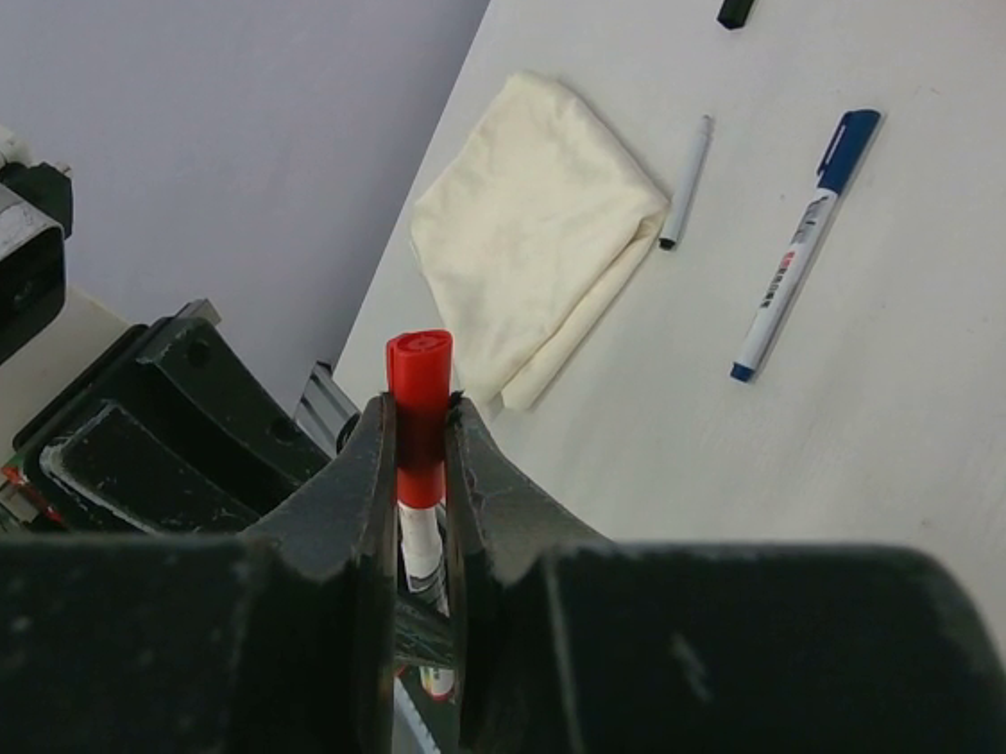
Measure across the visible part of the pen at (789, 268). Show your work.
True span: about 13.9 cm
Edges: (736, 379), (865, 109)
Span in the image = sqrt((865 - 736)^2 + (379 - 109)^2) = 299 px
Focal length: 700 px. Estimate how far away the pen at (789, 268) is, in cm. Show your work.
Distance from the camera = focal length * true span / span in the image = 700 * 13.9 / 299 = 32.5 cm
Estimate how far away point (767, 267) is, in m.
0.35
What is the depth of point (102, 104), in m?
0.65
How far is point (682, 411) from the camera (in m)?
0.37
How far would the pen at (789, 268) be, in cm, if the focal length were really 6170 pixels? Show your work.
Distance from the camera = focal length * true span / span in the image = 6170 * 13.9 / 299 = 286.8 cm
